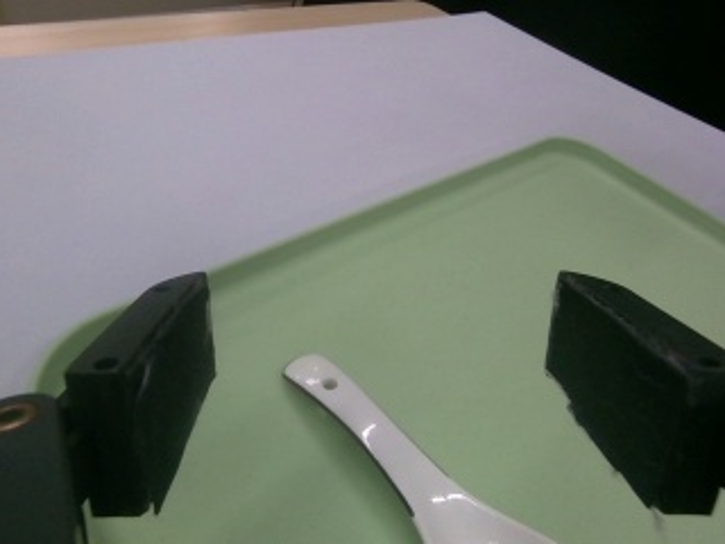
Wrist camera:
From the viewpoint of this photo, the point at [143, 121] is 10.9 inches away.
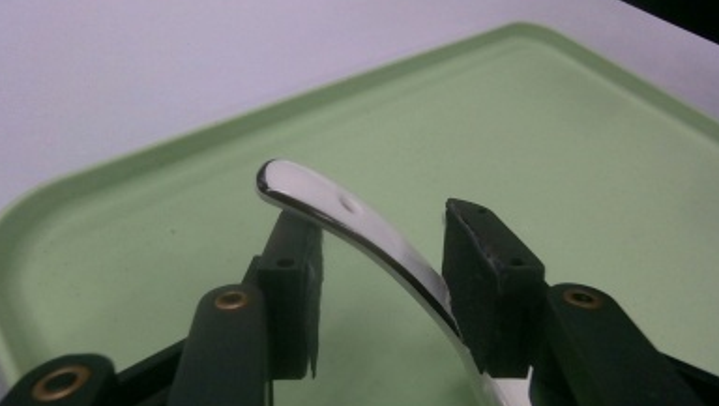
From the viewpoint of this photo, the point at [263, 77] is 8.8 inches away.
